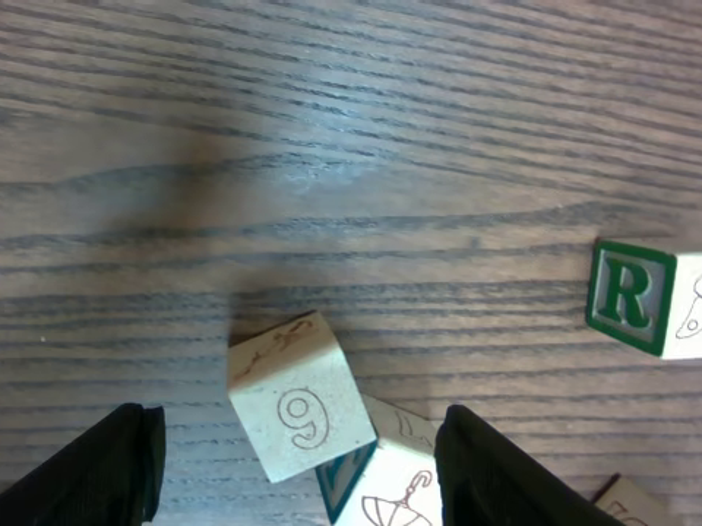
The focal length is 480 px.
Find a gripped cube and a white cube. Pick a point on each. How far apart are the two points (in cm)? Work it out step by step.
Gripped cube: pixel (293, 393), depth ≈ 11.8 cm
White cube: pixel (380, 491), depth ≈ 12.6 cm
Gap in the image plane ≈ 3.7 cm
Depth gap = 12.6 − 11.8 = 0.8 cm
Total distance = √(gap in the image plane² + depth gap²) = √(3.7² + 0.8²) = 3.8 cm
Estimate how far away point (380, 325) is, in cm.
14.9
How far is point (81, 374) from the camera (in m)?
0.142
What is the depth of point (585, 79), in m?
0.140
